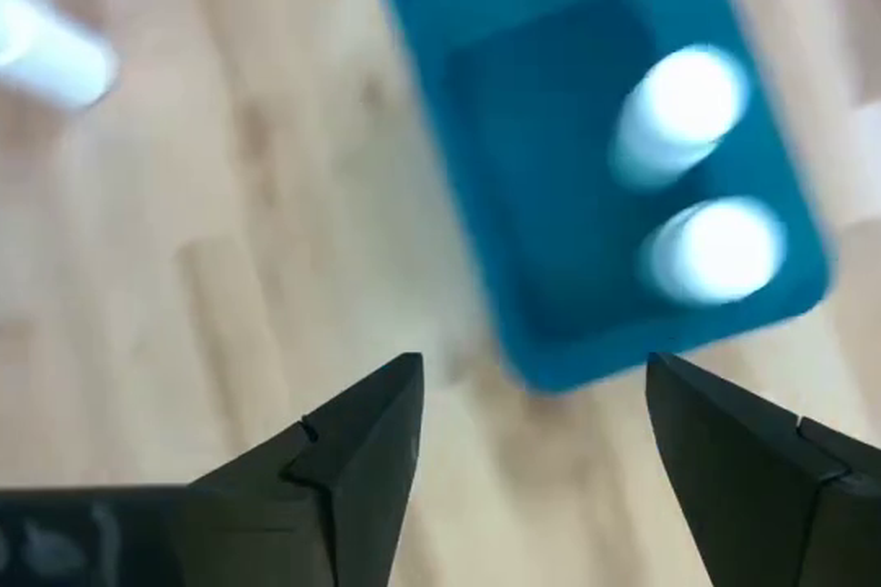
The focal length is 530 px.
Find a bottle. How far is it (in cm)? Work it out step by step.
Pixel: (686, 103)
Edges: (640, 83), (709, 153)
Span in the image = sqrt((709 - 640)^2 + (153 - 83)^2) = 98 px
Real span ≈ 3.7 cm
Depth = focal length * real span / span in the image = 530 * 3.7 / 98 = 20.0 cm
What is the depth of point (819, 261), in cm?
20.6
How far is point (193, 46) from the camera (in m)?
0.285
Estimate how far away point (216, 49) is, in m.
0.284
